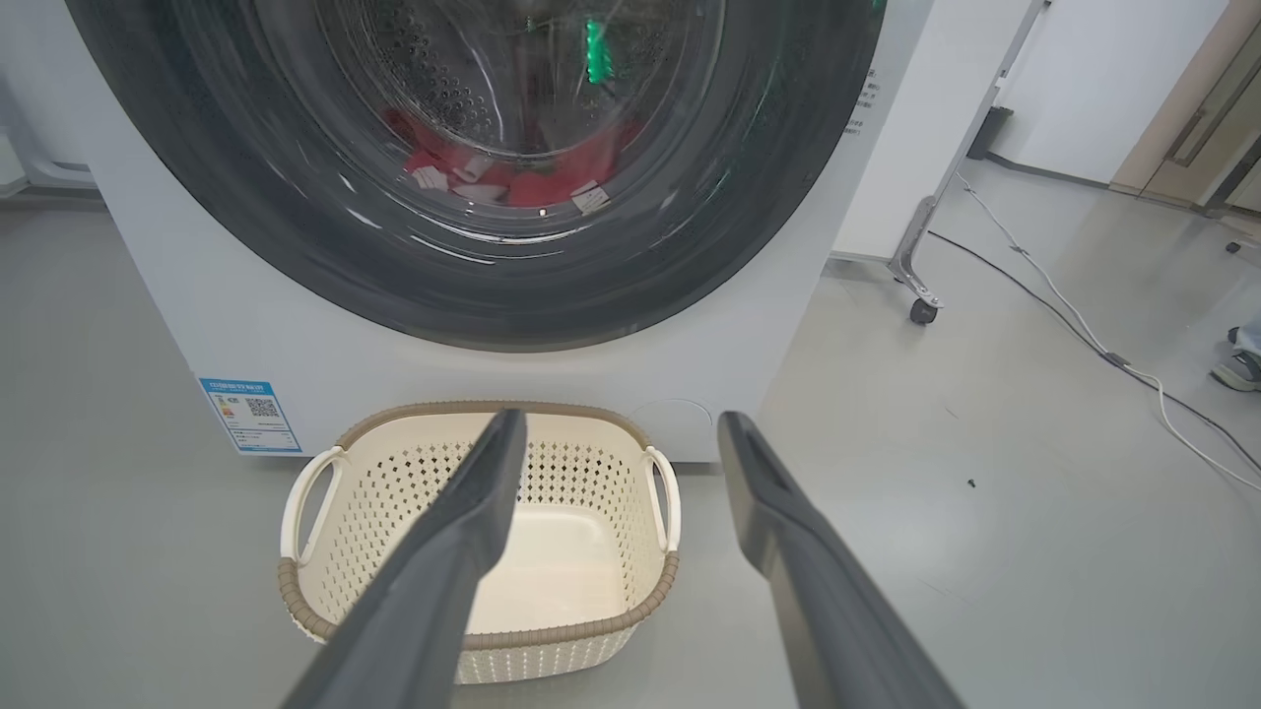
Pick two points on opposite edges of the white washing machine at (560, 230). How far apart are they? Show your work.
Real span ≈ 57.5 cm
Opposite edges: (121, 230), (836, 230)
Span in the image = 836 - 121 = 715 px
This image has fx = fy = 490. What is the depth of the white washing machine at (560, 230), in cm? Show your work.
Distance from the camera = focal length * real span / span in the image = 490 * 57.5 / 715 = 39.4 cm
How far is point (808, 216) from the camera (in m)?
0.408
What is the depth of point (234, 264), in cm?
37.9
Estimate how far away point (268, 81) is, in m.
0.309
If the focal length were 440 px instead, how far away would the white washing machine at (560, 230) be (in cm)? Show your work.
Distance from the camera = focal length * real span / span in the image = 440 * 57.5 / 715 = 35.4 cm
